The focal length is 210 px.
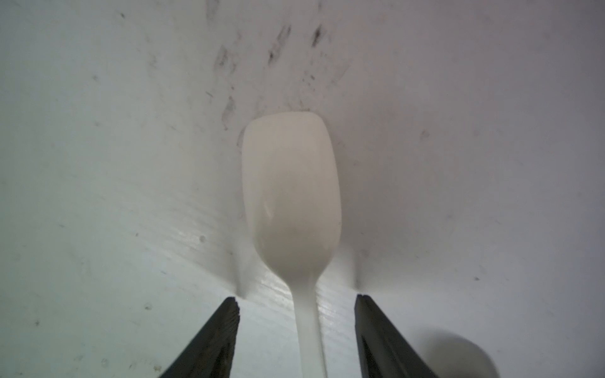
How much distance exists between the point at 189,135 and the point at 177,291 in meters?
0.069

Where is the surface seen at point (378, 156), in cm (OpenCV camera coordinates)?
(3.2, -1.2, 8.6)

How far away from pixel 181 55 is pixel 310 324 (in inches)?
4.87

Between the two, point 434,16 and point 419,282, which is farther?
point 419,282

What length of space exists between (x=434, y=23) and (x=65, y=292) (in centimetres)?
18.8

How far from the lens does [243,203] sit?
9.0 centimetres

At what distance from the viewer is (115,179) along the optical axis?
0.280 feet

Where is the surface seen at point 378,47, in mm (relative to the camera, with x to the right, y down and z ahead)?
(29, -47, 76)

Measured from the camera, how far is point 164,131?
0.082 m

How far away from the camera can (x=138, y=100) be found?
3.09 inches

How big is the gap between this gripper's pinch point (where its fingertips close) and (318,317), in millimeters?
18

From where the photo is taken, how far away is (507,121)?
0.083 metres

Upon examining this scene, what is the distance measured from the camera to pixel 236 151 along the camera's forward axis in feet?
0.278

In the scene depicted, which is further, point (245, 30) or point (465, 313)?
point (465, 313)

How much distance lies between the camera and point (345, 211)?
92mm

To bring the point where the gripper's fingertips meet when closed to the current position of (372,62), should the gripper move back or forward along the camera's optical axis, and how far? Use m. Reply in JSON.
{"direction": "back", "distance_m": 0.018}

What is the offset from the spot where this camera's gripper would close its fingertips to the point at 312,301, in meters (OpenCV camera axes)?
(0.006, 0.002, 0.009)

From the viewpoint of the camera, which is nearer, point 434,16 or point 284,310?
point 434,16

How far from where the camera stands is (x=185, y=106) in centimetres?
8.0

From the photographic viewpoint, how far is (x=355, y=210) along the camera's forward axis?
0.302 feet

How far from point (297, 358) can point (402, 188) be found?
0.099 m

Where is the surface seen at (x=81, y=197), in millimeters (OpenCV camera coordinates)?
(-90, 4, 87)

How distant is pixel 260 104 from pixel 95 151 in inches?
2.64

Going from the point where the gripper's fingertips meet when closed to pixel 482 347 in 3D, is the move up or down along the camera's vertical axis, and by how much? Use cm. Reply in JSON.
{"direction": "down", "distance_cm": 3.0}

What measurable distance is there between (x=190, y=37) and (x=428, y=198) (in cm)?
10.9
